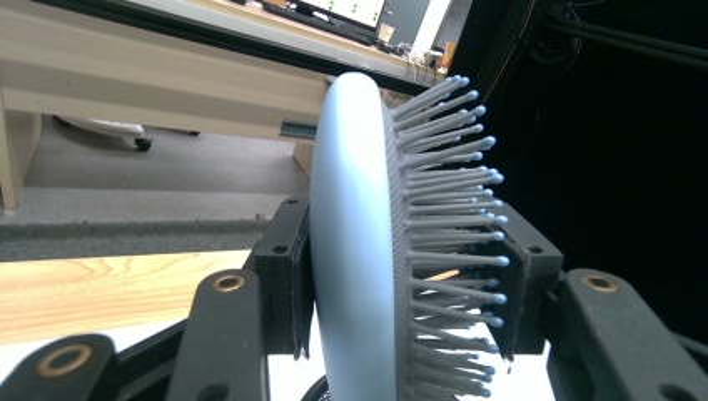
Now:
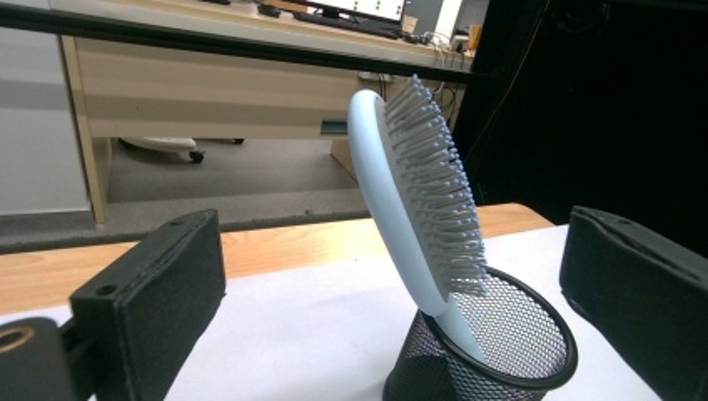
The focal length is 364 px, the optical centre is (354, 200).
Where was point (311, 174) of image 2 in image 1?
[268, 176]
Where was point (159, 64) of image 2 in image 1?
[97, 36]
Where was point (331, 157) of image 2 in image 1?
[293, 160]
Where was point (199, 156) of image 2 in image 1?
[146, 144]
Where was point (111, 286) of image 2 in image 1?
on the gripper
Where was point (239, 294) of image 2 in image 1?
hidden
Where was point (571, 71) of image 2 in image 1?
[540, 100]
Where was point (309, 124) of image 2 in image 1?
[268, 123]
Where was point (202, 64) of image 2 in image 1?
[151, 43]
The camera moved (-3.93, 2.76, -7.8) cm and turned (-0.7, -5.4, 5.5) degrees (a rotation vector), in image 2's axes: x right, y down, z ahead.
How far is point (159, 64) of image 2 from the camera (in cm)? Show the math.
In image 1: (97, 36)
Lens distortion: small
With the camera's turn undone = (97, 36) rotated by (0.7, 5.4, -5.5) degrees = (131, 63)
Shift in x = 131 − 159 = -28 px
Pixels from centre = 131 − 354 = -223 px
Depth = (focal length × move right − pixels from centre × move ahead) ÷ shift = (364 × (-3.93) − (-223) × (-7.8)) ÷ (-28) = (-1430.52 − 1739.4) ÷ (-28) = -3169.92 ÷ (-28) = 113.2 cm
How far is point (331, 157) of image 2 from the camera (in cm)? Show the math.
In image 1: (293, 160)
Lens distortion: small
With the camera's turn undone = (293, 160) rotated by (0.7, 5.4, -5.5) degrees = (324, 160)
Shift in x = 324 − 331 = -7 px, too small to triangulate
Depth by eye ≈ 218.2 cm
